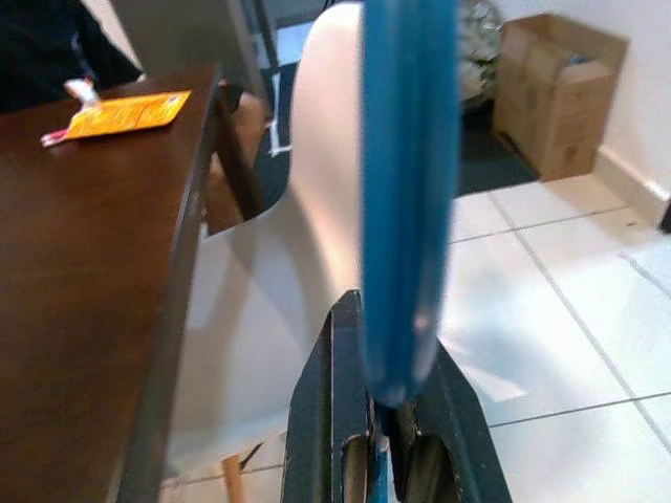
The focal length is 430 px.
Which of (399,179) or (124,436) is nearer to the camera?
(399,179)

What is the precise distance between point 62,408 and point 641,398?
39.25 inches

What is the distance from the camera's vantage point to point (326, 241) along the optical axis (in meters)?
0.64

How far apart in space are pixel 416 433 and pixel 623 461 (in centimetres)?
94.2

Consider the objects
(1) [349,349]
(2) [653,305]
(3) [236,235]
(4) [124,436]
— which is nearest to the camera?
(1) [349,349]

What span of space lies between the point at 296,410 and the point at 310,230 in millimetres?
614

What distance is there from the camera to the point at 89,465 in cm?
20.6

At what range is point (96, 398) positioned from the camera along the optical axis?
235 mm

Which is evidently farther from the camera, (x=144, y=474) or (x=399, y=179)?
(x=144, y=474)

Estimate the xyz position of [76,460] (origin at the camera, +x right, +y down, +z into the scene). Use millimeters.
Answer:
(-127, 107, 210)

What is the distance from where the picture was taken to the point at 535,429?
2.735ft

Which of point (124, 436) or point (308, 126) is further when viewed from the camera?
point (308, 126)

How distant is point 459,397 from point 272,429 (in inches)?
18.39

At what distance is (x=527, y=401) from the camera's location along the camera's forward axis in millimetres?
875

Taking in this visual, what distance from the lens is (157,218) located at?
0.37 meters

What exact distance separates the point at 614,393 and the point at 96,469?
3.155 feet

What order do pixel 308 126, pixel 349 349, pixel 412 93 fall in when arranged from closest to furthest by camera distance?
pixel 412 93 → pixel 349 349 → pixel 308 126

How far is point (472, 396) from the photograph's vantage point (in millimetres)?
74

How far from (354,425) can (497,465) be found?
0.02 metres

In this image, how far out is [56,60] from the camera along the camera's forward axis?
943 millimetres

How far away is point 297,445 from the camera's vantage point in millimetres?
66

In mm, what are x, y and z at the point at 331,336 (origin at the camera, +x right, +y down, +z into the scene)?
(-1, 18, 84)

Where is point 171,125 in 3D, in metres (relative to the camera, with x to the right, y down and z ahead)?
(-0.208, -0.152, 0.544)
